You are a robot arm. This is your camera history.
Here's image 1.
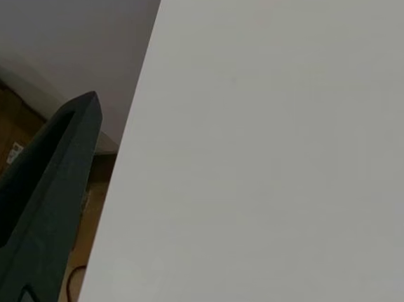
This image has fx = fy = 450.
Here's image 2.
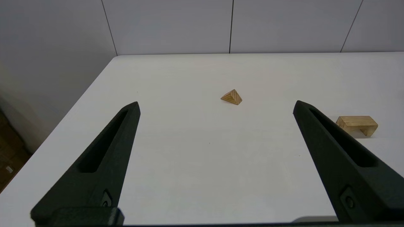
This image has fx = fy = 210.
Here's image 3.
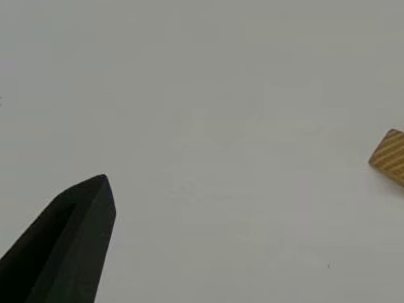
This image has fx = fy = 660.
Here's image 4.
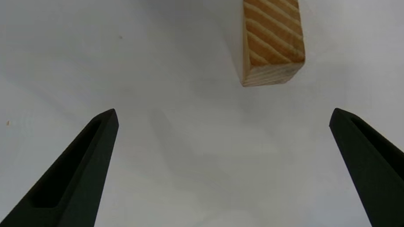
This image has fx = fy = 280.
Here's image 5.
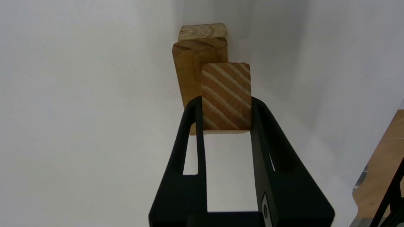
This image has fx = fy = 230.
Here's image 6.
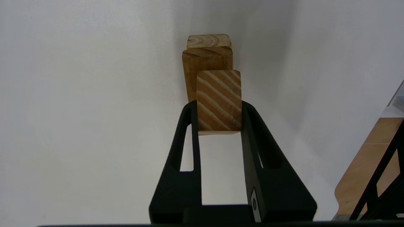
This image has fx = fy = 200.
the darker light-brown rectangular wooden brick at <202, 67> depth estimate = 4.5 inches
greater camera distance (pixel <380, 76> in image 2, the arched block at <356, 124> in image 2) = pixel <380, 76> in image 2
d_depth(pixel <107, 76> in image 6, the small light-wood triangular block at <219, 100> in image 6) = 2.4 inches
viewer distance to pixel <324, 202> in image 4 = 8.7 inches
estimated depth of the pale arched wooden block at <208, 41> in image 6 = 5.1 inches
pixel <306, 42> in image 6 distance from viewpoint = 6.0 inches
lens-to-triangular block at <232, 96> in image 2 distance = 19.3 inches
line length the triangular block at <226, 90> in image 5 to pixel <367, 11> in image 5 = 4.6 inches
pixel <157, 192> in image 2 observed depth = 12.2 inches
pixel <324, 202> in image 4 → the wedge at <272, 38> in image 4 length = 6.1 inches
